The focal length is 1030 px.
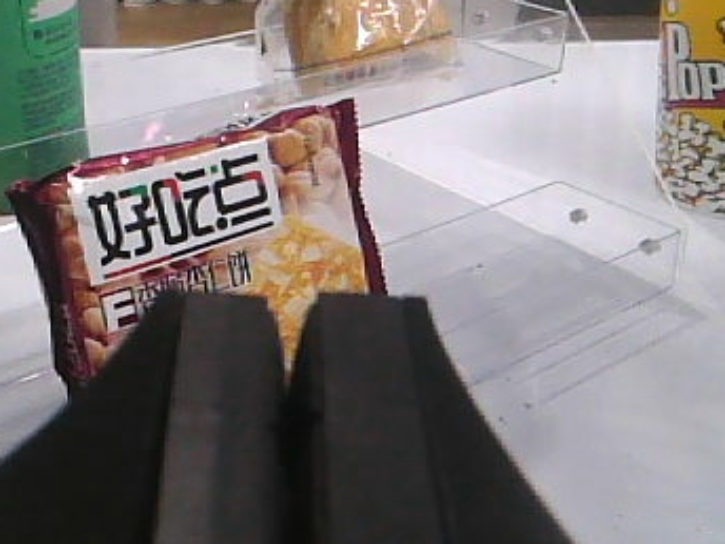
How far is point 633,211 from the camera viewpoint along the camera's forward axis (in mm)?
619

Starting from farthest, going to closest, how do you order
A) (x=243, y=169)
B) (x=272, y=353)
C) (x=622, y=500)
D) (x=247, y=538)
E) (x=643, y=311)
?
(x=643, y=311), (x=622, y=500), (x=243, y=169), (x=272, y=353), (x=247, y=538)

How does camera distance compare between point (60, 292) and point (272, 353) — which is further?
point (60, 292)

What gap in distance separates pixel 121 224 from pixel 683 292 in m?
0.311

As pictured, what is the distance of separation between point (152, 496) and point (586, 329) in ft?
1.462

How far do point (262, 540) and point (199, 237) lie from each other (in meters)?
0.295

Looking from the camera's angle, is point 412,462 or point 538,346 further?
point 538,346

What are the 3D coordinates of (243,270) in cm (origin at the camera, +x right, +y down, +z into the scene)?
(-4.4, 0.0, 38.1)

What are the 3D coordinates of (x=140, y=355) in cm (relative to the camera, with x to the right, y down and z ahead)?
(-2.1, 0.8, 9.9)

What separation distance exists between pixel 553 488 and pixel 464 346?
3.81 inches

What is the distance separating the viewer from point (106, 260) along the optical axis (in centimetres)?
34.7

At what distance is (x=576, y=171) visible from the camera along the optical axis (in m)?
0.676

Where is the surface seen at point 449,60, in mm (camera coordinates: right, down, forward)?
(42, -101, 490)

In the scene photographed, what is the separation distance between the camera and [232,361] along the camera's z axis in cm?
10.1

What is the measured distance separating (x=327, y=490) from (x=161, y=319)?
0.033 meters

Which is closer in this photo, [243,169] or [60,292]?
[60,292]

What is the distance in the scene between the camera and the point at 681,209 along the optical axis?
627 millimetres

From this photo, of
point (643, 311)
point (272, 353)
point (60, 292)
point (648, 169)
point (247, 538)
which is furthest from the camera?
point (648, 169)

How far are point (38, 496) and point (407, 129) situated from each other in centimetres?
68.2

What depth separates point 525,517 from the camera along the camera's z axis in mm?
82

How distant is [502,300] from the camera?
0.529 metres

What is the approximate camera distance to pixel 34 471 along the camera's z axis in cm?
7.8

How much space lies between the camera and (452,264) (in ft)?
1.843
